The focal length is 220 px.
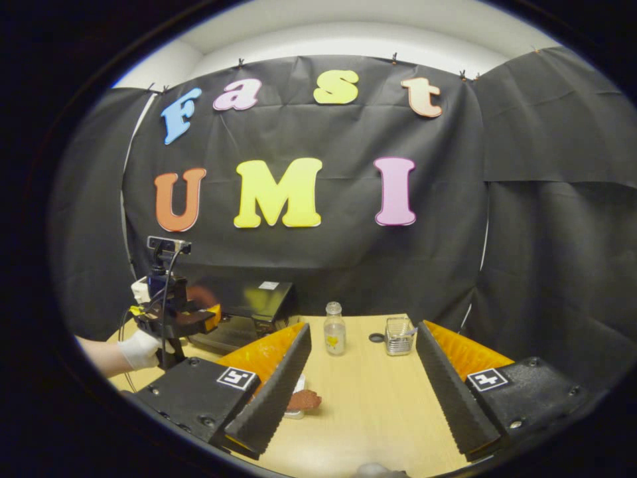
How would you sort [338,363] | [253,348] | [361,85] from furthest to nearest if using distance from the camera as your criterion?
[361,85], [338,363], [253,348]

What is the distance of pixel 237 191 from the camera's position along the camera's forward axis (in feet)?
2.680

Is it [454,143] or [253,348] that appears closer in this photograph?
[253,348]

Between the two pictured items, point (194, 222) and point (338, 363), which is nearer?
point (338, 363)

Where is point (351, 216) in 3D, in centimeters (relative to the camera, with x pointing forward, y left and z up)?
(80.3, -12.4, 9.7)

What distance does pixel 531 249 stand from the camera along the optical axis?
0.466 m

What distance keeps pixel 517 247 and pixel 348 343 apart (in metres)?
0.745

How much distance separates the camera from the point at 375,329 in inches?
26.60

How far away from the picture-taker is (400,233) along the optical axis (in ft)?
2.603

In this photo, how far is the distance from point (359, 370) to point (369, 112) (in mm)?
1062

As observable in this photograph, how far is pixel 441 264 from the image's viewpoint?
2.605 ft

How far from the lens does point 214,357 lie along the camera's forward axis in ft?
1.652

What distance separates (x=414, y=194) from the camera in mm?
760

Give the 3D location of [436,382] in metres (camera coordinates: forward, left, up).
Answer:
(0.074, -0.057, -0.087)

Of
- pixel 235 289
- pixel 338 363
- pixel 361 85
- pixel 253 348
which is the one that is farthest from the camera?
pixel 361 85

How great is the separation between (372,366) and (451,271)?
59.5 centimetres

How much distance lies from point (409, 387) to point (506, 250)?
2.272 feet

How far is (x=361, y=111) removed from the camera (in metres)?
0.742

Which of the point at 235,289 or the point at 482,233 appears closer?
the point at 235,289

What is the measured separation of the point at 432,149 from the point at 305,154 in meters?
0.524

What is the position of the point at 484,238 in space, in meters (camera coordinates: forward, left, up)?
(0.741, -0.733, 0.010)

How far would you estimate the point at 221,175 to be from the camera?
2.633ft

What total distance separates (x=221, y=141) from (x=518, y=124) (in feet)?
4.083
